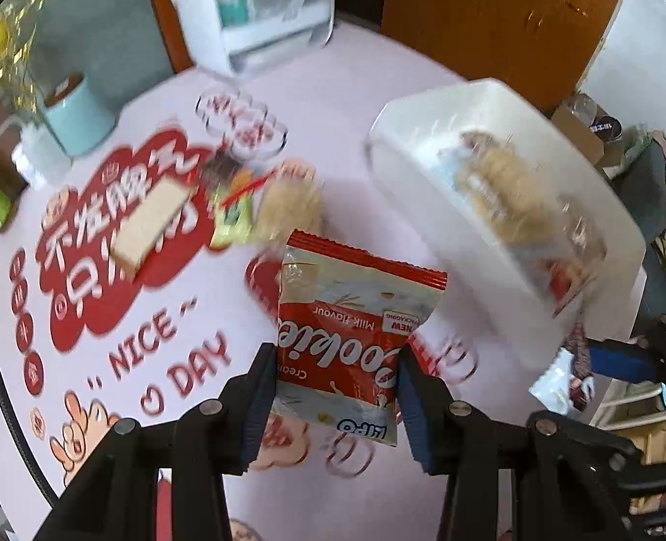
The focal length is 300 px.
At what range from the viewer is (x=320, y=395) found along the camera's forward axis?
0.11m

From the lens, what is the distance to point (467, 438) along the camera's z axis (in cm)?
6.2

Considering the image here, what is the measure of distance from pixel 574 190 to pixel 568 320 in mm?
181

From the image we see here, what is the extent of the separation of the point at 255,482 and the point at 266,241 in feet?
0.73

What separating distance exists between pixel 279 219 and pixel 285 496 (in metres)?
0.25

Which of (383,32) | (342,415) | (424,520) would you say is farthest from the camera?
(383,32)

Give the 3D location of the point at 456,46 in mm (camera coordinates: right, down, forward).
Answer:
(758, -1379, 1340)

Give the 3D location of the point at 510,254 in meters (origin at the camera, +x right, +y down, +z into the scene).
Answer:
(0.173, -0.017, 0.256)

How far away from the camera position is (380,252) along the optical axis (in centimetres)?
29.9

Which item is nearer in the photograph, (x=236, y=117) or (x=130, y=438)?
(x=130, y=438)

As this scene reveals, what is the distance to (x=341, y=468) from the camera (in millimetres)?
217

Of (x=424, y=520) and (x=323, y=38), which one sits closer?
(x=424, y=520)

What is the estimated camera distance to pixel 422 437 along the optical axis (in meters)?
0.07

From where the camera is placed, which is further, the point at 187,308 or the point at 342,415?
the point at 187,308

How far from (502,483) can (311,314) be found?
27.3 centimetres

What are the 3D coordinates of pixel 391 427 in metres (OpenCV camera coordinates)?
(0.024, 0.064, 0.108)

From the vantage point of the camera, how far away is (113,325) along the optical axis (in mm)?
259

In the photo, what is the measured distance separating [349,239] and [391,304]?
0.648ft

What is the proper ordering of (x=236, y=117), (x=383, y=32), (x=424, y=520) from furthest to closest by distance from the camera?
(x=383, y=32) > (x=236, y=117) > (x=424, y=520)

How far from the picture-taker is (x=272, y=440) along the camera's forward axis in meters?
0.23

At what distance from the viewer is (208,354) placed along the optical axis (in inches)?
10.01

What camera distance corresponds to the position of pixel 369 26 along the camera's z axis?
6.582ft

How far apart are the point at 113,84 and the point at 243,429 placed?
0.68m
